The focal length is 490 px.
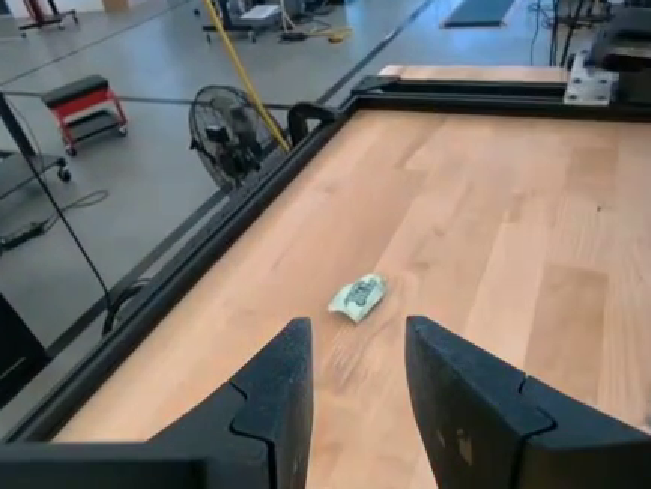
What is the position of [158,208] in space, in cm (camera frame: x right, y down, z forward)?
(-81.9, -17.7, 235.8)

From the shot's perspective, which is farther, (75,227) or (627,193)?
(75,227)

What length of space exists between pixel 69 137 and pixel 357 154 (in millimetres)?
2948

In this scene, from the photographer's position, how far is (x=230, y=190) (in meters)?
2.006

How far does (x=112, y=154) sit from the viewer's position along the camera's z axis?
2.929 metres

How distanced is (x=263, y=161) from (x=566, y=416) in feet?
6.009

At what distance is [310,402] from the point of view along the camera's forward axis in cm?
9.3

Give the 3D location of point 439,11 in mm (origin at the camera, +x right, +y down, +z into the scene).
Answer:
(993, -2035, 4268)

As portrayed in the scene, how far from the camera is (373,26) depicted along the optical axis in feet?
13.838

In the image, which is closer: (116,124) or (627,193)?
(627,193)

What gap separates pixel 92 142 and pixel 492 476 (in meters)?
3.487

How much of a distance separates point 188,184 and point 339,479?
7.699 feet

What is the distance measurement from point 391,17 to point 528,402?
481.1 cm

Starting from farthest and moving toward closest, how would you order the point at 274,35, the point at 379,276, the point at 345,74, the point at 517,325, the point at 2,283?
1. the point at 274,35
2. the point at 345,74
3. the point at 2,283
4. the point at 379,276
5. the point at 517,325

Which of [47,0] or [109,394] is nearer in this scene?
[109,394]

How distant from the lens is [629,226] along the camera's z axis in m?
0.448

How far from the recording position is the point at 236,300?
44.7cm

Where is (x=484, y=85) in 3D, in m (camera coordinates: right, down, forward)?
(0.230, -0.230, 0.709)

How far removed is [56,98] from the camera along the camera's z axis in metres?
2.890

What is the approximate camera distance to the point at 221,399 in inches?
2.68

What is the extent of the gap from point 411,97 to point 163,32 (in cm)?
512.4

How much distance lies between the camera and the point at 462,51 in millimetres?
3442

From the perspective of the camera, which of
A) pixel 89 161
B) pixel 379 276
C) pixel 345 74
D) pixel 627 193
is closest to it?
pixel 379 276
